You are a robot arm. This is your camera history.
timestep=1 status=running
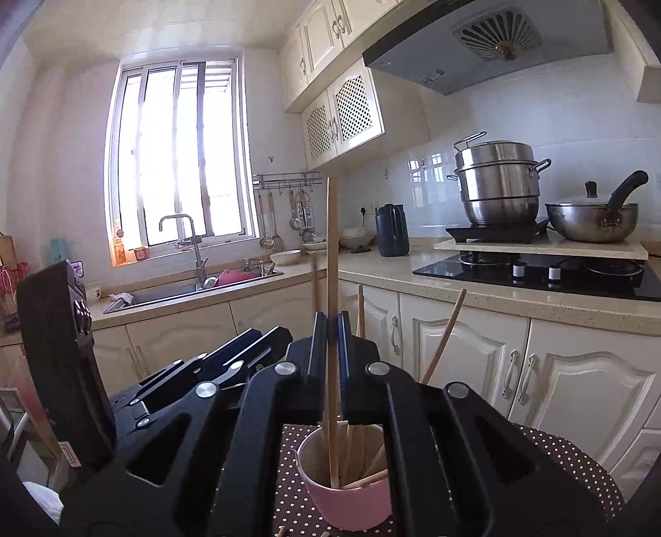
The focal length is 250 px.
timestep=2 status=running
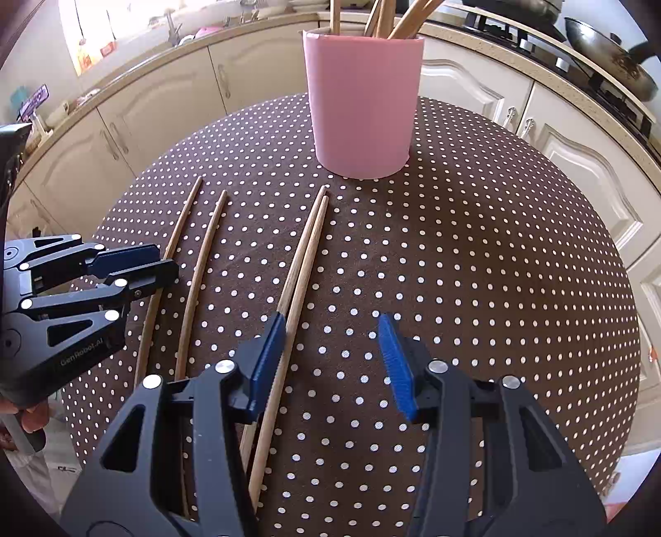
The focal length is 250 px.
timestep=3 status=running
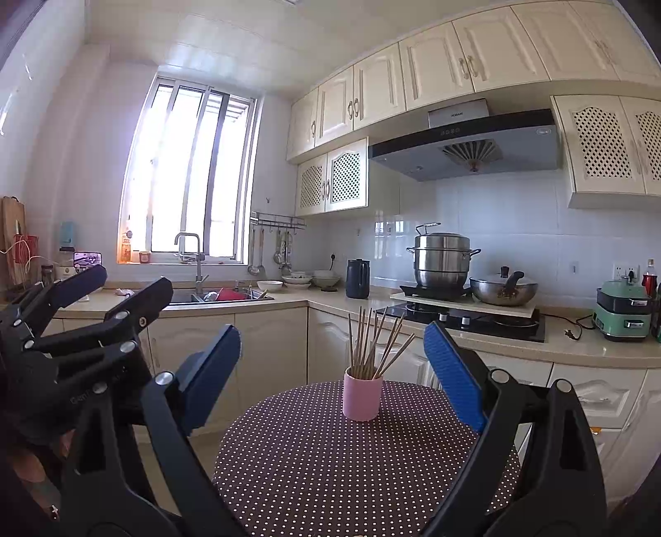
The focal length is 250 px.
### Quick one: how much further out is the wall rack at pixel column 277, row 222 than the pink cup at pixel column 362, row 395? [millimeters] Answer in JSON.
{"estimate_mm": 1528}

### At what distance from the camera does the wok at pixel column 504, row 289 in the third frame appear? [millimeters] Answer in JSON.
{"estimate_mm": 832}

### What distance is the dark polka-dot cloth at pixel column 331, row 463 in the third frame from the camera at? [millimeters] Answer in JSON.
{"estimate_mm": 345}

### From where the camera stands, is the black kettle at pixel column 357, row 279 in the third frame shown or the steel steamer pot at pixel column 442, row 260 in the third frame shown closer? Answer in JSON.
{"estimate": "steel steamer pot"}

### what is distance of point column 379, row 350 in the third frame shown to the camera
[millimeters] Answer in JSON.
{"estimate_mm": 1079}

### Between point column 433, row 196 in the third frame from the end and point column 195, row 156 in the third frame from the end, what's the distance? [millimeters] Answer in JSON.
{"estimate_mm": 1524}

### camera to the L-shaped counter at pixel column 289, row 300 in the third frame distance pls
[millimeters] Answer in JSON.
{"estimate_mm": 1439}

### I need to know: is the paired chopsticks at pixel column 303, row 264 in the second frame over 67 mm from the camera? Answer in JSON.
{"estimate": true}

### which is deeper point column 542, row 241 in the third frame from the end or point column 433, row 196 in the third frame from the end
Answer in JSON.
{"estimate": "point column 433, row 196 in the third frame from the end"}

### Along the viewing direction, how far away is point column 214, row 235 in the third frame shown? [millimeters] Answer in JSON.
{"estimate_mm": 1773}

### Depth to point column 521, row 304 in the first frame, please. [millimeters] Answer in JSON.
{"estimate_mm": 438}

